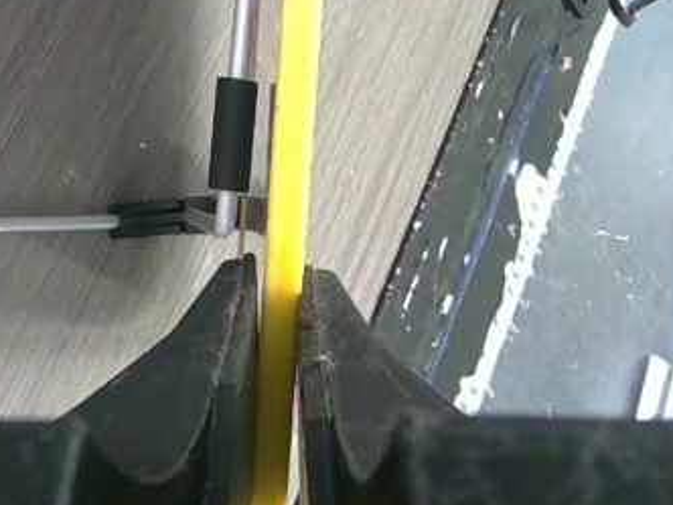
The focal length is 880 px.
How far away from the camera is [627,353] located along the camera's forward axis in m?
0.718

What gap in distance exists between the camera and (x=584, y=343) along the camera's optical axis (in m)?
0.656

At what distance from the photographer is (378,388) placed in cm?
9.2

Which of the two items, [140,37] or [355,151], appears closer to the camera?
[140,37]

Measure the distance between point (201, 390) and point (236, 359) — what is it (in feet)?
0.072

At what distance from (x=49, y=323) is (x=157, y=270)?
49 mm

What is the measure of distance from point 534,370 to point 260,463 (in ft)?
1.623

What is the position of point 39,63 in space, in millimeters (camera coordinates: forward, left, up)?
(285, 100, 63)

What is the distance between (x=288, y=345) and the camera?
0.420ft

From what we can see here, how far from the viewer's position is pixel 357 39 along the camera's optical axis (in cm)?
40.7

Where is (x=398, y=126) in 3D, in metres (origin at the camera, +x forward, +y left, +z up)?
(0.443, -0.031, 0.064)

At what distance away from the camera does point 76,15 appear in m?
0.291

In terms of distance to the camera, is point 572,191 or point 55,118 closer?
point 55,118

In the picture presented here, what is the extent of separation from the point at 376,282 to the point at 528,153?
0.154 meters

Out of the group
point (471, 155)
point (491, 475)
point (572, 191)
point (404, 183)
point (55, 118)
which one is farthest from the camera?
point (572, 191)

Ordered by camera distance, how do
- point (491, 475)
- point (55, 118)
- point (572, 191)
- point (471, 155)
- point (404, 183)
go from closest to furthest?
point (491, 475), point (55, 118), point (404, 183), point (471, 155), point (572, 191)

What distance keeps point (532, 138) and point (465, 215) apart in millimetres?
79

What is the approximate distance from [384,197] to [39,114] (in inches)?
7.90

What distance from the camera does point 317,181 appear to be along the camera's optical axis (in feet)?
1.322

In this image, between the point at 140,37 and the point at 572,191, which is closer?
the point at 140,37

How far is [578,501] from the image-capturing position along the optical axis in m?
0.034

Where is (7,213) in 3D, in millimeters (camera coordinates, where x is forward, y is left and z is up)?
(287, 110, 13)

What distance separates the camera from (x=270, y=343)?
0.419 ft
